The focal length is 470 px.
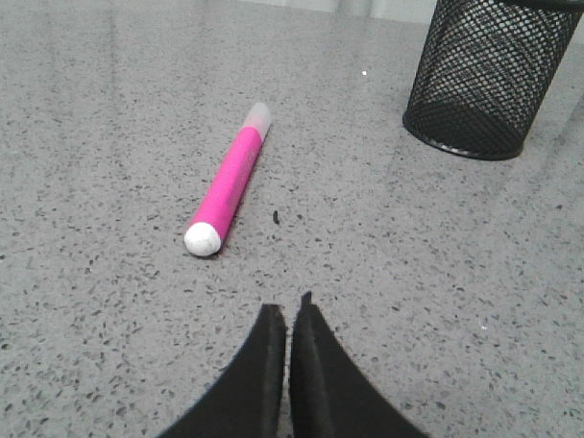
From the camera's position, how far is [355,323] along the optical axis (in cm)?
17.6

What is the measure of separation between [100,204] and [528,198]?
8.87 inches

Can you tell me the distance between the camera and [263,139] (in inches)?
11.12

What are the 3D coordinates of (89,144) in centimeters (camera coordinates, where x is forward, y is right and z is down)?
(25.4, -10.8, -4.0)

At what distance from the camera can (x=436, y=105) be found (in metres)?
0.293

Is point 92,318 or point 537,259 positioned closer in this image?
point 92,318

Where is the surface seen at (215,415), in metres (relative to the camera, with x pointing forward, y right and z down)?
(0.070, -0.011, 0.028)

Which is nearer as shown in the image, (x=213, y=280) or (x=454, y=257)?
(x=213, y=280)

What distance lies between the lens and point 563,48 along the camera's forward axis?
0.266 metres

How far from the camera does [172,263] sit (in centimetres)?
18.9

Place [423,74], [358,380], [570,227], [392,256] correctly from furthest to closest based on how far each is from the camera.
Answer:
[423,74] → [570,227] → [392,256] → [358,380]

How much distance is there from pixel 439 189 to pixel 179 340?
166mm

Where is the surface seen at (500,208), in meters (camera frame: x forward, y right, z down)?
(0.254, 0.112, -0.005)

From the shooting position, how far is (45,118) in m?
0.269

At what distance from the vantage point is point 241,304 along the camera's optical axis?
0.177 meters

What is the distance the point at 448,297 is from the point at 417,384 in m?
0.048

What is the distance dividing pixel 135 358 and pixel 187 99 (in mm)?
205

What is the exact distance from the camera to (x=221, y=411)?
2.79 inches

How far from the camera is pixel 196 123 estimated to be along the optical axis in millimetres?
289

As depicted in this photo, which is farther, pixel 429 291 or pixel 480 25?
pixel 480 25

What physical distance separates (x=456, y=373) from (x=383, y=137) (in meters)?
0.176

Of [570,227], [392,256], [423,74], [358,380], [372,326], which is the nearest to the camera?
[358,380]

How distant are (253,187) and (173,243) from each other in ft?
0.188
